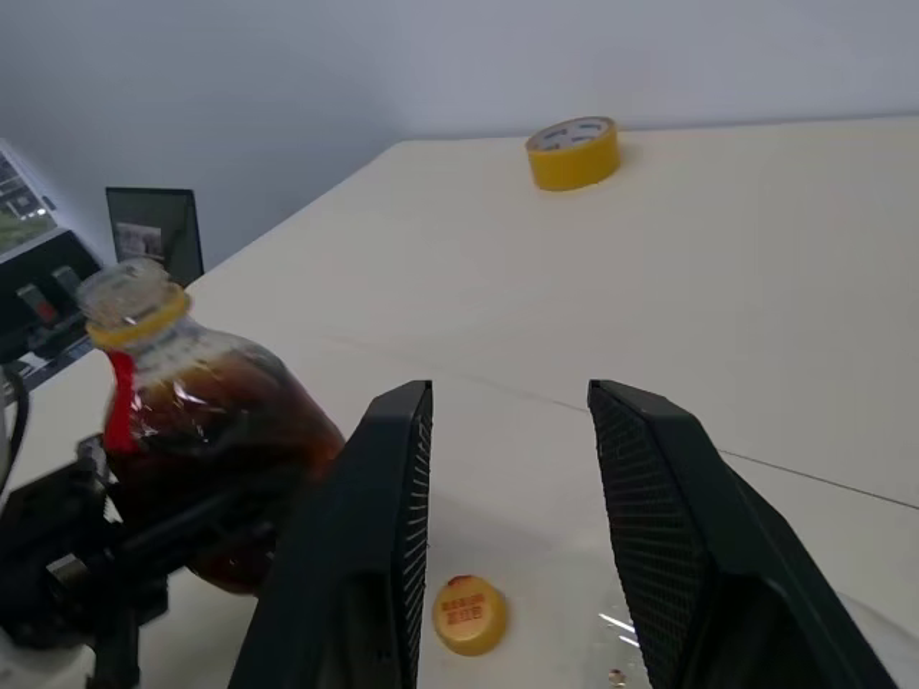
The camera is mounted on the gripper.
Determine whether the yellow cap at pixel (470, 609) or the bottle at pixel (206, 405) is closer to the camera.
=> the bottle
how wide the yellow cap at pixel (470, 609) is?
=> 0.029 metres
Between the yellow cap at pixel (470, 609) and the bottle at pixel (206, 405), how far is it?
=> 0.128 metres
